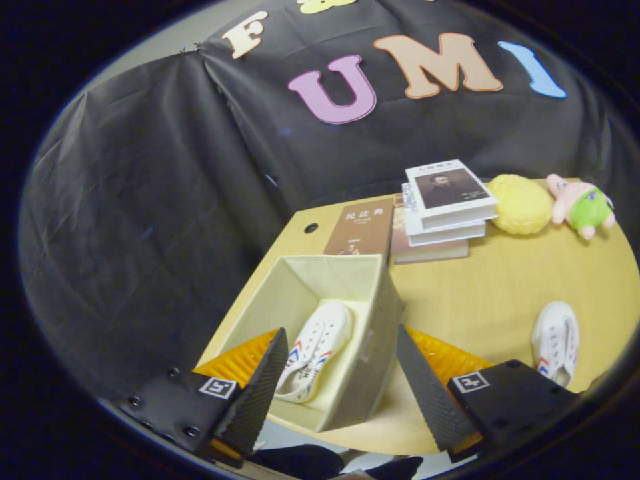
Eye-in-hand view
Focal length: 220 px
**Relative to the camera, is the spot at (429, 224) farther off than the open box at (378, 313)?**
yes

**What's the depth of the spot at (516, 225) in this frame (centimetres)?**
31.6 centimetres

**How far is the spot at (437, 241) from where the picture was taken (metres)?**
0.405 metres

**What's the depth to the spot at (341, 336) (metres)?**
0.342 metres

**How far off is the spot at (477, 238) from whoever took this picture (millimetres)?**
399 millimetres

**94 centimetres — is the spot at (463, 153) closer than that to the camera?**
yes

